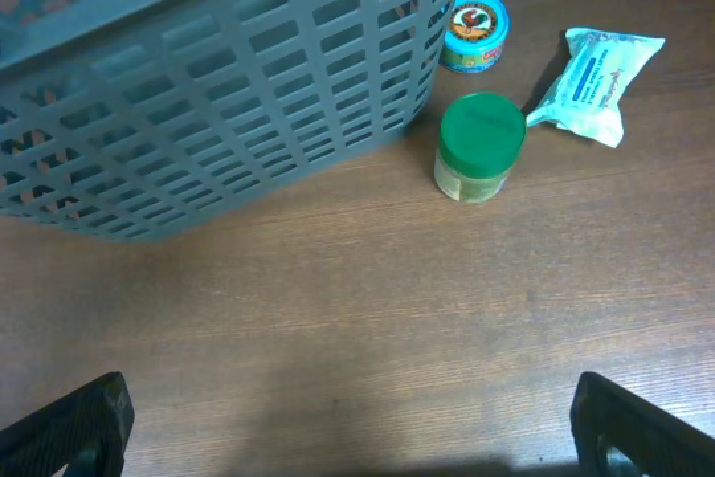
Input: To approach the white-green packet at (612, 54) from the side away from the green-lidded jar, do I come in from the right or left, in the camera view?
[A] left [B] right
Output: [B]
Input: If the arm picks up the green-lidded jar and sets it down on the white-green packet at (612, 54), is its sideways motion in the image leftward?
[A] yes [B] no
Output: [B]
